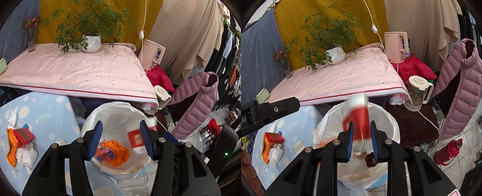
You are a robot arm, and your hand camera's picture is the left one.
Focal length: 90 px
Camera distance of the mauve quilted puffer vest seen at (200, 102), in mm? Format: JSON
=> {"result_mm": 494}
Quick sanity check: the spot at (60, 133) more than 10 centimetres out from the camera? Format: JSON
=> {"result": true}
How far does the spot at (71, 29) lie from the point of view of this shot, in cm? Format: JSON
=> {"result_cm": 41.1}
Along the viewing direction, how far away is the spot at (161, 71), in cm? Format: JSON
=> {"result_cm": 77.5}
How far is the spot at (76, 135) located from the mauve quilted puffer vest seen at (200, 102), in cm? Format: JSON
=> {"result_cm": 76.9}
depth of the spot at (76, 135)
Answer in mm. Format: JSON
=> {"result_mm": 247}
